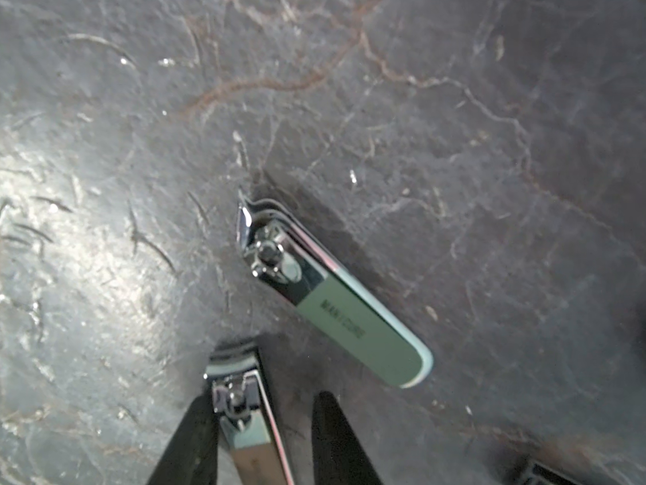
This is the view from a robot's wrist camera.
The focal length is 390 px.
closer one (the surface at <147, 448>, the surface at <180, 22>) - The surface at <180, 22>.
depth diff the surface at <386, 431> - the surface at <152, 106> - 0.031 meters.
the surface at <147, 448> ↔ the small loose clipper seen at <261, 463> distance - 0.031 meters.
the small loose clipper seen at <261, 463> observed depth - 0.098 meters.
